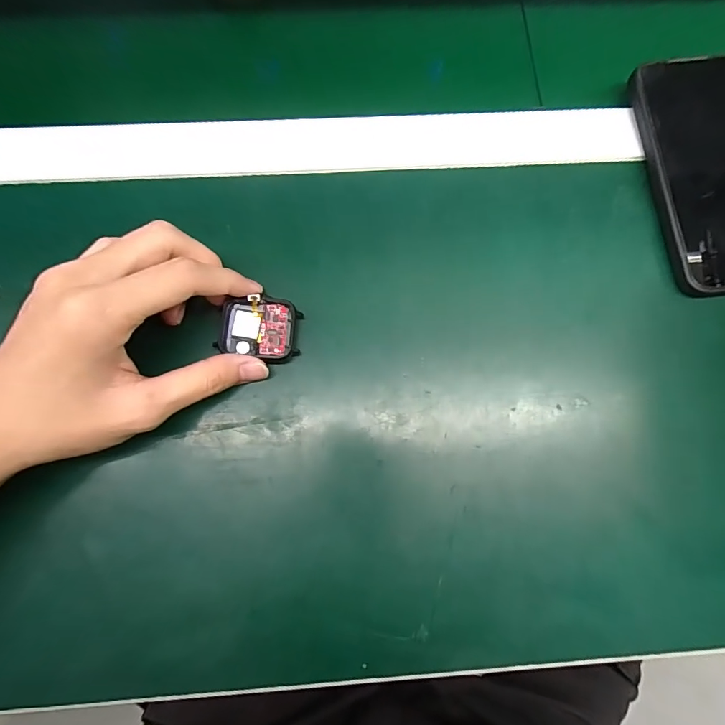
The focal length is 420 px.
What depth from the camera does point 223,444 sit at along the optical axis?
0.794 feet

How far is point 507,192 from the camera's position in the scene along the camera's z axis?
11.16 inches

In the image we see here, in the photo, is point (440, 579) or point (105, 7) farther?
point (105, 7)

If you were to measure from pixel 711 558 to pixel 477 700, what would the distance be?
0.933ft

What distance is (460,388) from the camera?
255mm

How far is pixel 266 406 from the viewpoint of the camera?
247mm

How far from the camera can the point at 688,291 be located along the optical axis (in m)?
0.265

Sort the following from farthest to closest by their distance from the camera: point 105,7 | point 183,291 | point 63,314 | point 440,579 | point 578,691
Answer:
point 105,7 > point 578,691 > point 440,579 > point 183,291 > point 63,314

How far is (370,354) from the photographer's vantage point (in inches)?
10.29

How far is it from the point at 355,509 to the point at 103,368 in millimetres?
149

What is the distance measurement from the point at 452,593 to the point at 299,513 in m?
0.095

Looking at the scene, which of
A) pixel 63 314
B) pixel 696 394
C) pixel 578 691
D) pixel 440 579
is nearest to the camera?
pixel 63 314

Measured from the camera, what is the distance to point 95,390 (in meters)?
0.200

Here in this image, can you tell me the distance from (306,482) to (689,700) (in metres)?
1.136

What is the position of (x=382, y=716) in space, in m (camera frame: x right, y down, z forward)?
(0.018, 0.330, 0.396)

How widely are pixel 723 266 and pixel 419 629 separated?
14.57 inches

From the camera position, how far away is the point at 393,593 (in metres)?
0.234

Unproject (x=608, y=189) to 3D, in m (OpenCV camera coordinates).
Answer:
(0.163, -0.115, 0.281)

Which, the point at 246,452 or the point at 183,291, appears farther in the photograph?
the point at 246,452

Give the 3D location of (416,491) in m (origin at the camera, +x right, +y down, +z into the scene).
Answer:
(0.031, 0.073, 0.241)

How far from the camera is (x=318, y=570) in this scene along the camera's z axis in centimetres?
23.7

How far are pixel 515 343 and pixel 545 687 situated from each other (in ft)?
1.160
